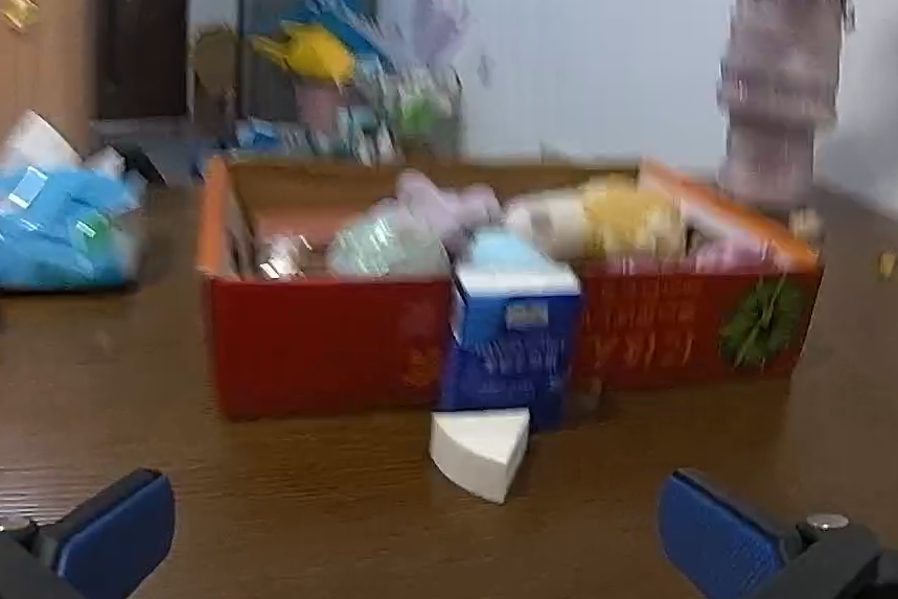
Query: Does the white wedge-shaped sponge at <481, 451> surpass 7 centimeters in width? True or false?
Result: False.
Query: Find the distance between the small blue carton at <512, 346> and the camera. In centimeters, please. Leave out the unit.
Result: 33.1
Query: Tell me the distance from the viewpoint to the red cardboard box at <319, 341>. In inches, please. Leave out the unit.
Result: 13.5
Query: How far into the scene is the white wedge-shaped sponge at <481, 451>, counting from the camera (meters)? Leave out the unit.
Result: 0.310
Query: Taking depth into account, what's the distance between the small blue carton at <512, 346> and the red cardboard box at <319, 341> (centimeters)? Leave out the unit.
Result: 8.5
